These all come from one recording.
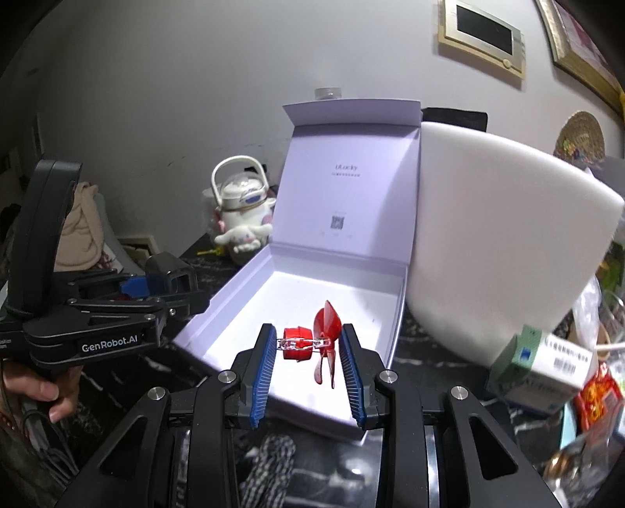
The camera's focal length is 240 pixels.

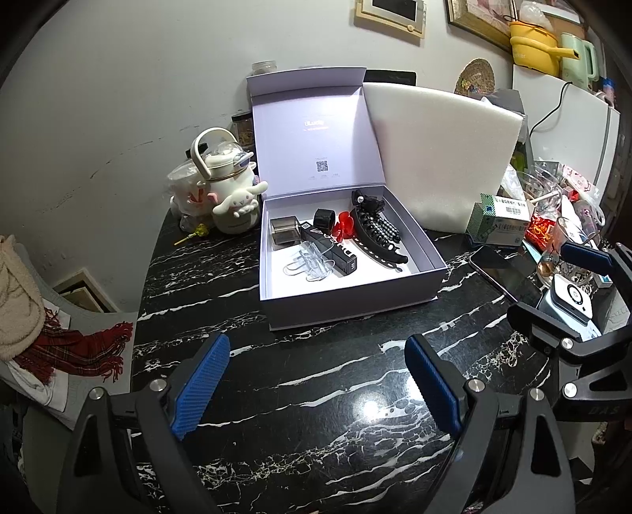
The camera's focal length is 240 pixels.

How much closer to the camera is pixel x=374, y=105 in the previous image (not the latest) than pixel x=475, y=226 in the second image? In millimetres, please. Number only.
54

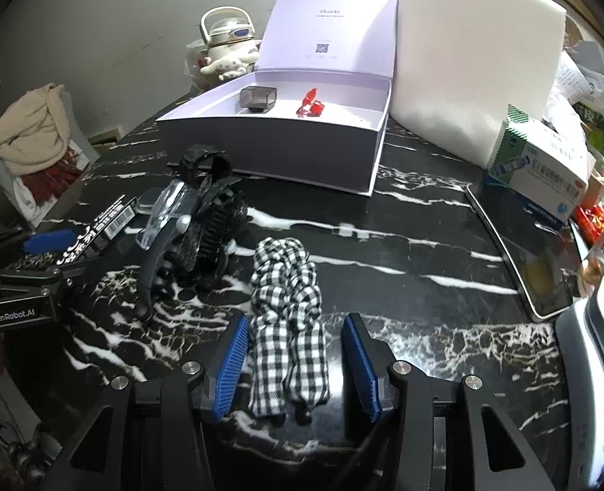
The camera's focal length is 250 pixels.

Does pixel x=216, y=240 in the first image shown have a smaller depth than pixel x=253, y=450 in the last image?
Nope.

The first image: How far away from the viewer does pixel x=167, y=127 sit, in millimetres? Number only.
576

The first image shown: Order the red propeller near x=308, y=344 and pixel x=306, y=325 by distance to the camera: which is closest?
red propeller near x=308, y=344

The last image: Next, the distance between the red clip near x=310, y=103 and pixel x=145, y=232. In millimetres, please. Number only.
261

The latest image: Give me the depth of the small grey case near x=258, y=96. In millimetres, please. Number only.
309

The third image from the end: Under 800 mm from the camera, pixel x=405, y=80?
Yep.

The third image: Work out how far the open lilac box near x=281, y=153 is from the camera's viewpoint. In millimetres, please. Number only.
198

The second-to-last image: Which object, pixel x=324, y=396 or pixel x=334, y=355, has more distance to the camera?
pixel x=334, y=355

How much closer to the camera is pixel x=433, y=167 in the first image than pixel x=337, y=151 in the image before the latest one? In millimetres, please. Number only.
166

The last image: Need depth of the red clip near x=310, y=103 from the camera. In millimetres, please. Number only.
300

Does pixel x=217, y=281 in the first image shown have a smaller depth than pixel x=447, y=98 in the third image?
Nope.

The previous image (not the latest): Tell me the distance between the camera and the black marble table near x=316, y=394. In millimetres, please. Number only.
228

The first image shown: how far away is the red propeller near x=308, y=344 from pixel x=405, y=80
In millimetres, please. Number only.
564

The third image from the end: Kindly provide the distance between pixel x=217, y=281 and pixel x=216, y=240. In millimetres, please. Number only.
82

